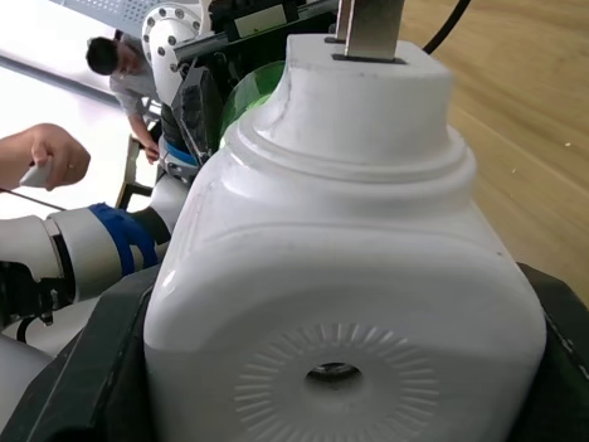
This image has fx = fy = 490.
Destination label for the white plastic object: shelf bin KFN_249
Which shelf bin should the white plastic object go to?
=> KFN_249
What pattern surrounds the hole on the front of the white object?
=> A ring of short radiating lines
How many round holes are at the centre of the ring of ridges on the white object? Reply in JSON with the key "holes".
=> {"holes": 1}
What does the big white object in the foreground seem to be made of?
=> It seems to be made of glossy white plastic.
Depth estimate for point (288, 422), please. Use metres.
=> roughly 0.075 m
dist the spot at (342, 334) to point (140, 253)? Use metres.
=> roughly 0.313 m
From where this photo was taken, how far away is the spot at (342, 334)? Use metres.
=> roughly 0.066 m
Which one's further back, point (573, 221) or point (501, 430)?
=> point (573, 221)
